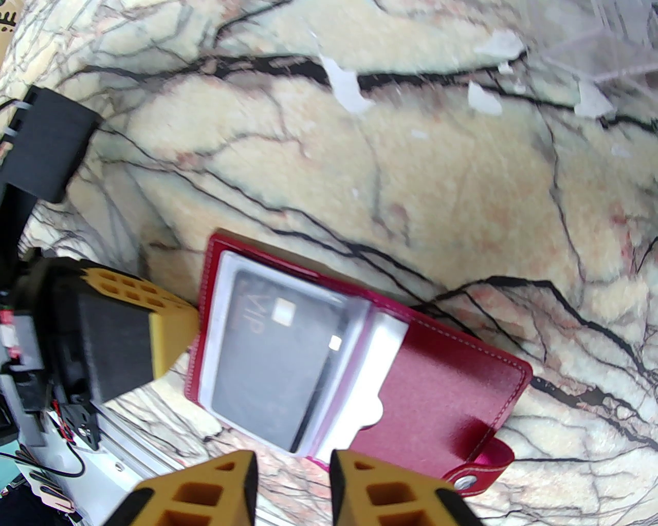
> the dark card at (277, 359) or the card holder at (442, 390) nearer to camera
The card holder, by the look of it.
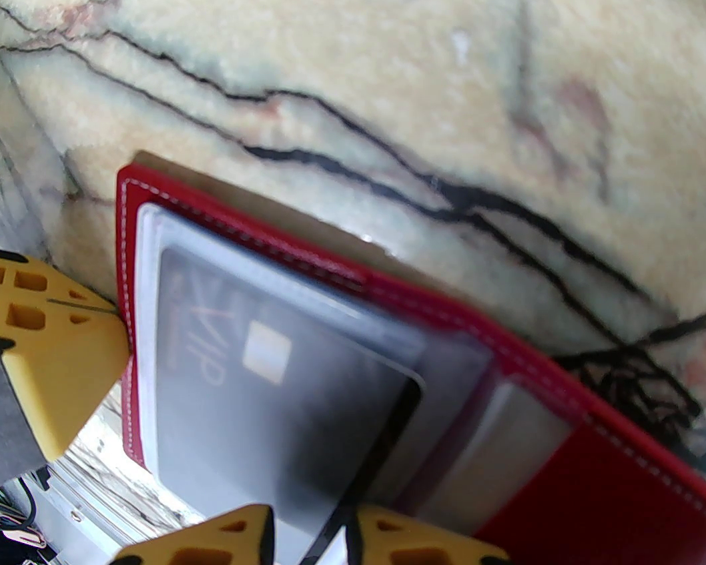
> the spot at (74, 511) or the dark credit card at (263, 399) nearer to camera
The dark credit card at (263, 399), by the look of it.
